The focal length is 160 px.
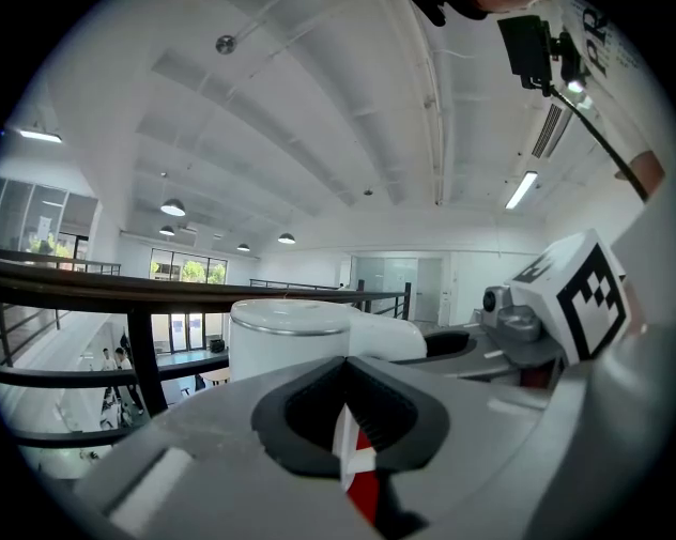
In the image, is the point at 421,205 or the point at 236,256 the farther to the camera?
the point at 236,256

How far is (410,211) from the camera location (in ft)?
13.144

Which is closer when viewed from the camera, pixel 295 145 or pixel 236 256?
pixel 295 145

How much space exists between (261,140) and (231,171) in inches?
46.20

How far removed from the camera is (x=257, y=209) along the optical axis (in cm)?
492.1

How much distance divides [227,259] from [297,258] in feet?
10.605

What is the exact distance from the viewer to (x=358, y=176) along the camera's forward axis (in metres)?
3.527

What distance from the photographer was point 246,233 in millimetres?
6423

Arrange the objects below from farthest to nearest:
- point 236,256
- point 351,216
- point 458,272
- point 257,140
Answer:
point 236,256, point 351,216, point 458,272, point 257,140

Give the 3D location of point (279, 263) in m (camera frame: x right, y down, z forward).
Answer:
(-2.395, -0.268, 6.430)

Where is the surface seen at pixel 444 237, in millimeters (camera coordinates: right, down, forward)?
(2656, -818, 3569)

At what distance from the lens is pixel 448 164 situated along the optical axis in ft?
7.300

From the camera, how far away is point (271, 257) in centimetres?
669.5

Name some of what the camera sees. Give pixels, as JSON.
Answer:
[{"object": "kettle", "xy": [290, 340]}]

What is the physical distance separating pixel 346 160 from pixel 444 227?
2.836 metres

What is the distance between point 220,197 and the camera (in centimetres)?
398.2

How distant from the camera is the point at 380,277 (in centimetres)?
616.5

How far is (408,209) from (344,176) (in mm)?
1882
